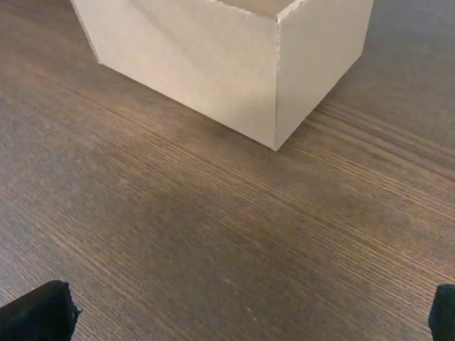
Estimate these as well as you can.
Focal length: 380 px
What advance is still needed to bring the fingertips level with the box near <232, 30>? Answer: 0.145 metres
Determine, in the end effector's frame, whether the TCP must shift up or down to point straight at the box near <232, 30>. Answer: Up
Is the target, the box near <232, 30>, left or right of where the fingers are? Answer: Left
